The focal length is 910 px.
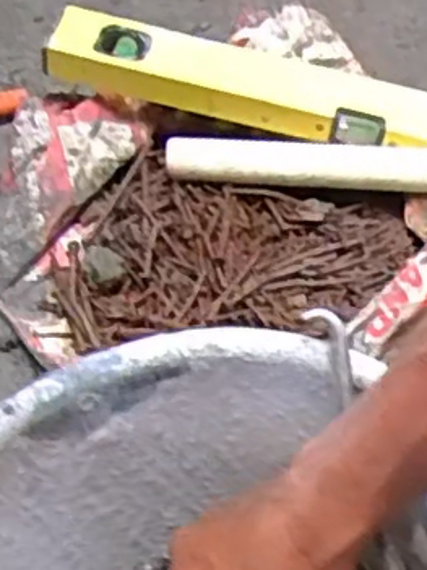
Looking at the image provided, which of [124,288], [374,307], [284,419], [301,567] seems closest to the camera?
[301,567]

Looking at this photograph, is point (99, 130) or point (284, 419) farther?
point (99, 130)

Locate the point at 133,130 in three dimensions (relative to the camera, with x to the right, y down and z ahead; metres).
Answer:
(-0.061, -0.119, 0.754)

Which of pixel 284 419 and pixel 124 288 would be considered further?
pixel 124 288

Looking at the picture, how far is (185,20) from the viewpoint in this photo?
36.09 inches

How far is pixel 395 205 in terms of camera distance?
2.376 feet

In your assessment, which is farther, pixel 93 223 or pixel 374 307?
pixel 93 223

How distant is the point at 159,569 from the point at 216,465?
0.274ft

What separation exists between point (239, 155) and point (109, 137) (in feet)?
0.337

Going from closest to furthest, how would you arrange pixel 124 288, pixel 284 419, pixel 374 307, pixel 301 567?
pixel 301 567 → pixel 284 419 → pixel 374 307 → pixel 124 288

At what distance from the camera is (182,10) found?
92.2 centimetres

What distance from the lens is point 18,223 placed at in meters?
0.702

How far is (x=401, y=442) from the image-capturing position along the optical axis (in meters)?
0.336

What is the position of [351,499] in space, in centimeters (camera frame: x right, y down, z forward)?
(5.5, 8.5, 35.3)

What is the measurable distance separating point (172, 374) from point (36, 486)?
0.275 ft

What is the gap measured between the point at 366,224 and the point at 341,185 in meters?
0.036

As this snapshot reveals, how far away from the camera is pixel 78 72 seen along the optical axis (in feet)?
2.384

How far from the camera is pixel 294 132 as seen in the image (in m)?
0.730

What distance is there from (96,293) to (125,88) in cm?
16.5

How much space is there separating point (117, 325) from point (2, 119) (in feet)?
0.838

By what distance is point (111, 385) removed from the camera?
424 mm

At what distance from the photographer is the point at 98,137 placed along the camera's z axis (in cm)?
74.0

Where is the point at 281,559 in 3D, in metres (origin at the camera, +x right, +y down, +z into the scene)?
(0.029, 0.117, 0.379)
